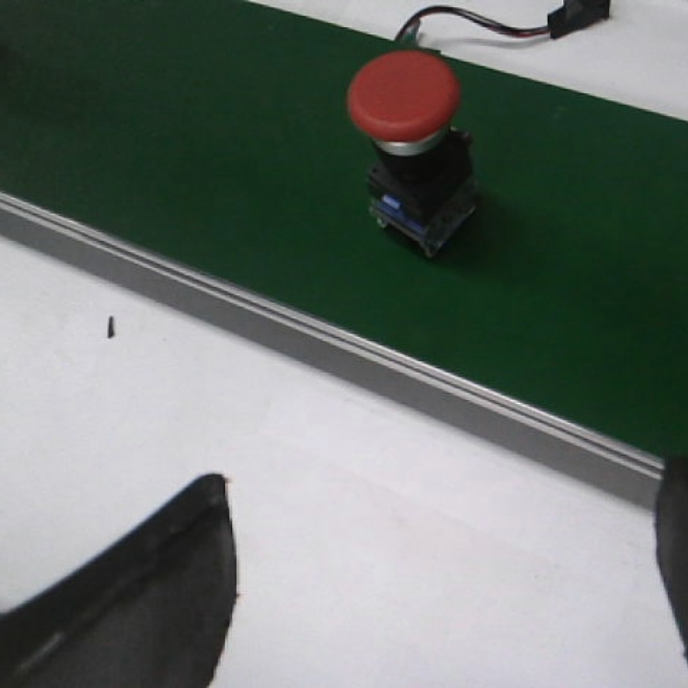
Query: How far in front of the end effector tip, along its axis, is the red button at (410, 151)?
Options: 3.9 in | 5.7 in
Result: 5.7 in
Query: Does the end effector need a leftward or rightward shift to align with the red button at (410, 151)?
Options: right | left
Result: left
